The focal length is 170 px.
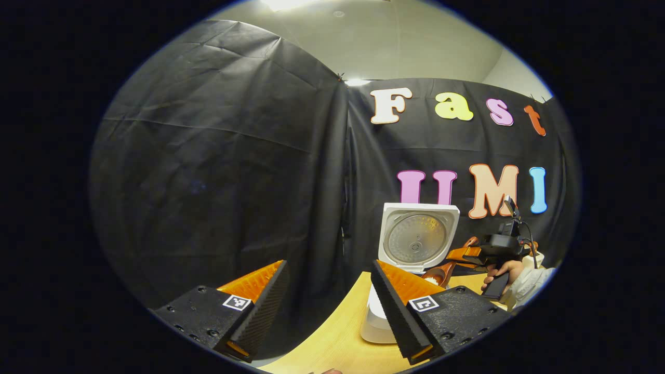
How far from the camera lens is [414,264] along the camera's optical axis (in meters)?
0.445

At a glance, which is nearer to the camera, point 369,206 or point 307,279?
point 307,279

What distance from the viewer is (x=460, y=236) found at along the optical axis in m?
0.599

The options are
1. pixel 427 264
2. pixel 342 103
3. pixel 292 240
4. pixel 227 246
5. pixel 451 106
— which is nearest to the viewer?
pixel 227 246

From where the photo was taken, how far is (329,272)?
78.2 centimetres

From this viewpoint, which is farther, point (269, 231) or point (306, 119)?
point (306, 119)

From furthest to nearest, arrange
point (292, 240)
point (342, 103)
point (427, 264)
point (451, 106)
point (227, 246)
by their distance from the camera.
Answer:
1. point (342, 103)
2. point (451, 106)
3. point (292, 240)
4. point (427, 264)
5. point (227, 246)

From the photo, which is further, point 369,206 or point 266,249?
point 369,206

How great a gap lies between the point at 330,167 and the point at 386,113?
54.1cm

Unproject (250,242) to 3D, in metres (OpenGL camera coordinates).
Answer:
(-0.239, -0.178, -0.424)

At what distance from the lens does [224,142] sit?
0.347 metres

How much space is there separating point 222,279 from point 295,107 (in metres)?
0.724

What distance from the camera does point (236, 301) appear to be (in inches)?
2.36

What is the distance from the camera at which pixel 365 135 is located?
3.049ft

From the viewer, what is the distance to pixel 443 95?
2.232ft

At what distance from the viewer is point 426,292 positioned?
7.4cm

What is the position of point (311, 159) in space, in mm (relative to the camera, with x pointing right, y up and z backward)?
(-81, 141, -680)

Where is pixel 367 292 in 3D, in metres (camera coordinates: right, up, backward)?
(0.145, -0.470, -0.534)

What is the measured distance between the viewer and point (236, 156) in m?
0.382

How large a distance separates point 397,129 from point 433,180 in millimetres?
387

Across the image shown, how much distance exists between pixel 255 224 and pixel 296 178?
0.245 m

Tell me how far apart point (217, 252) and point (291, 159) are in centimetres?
42.4

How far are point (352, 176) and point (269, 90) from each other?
0.635 meters
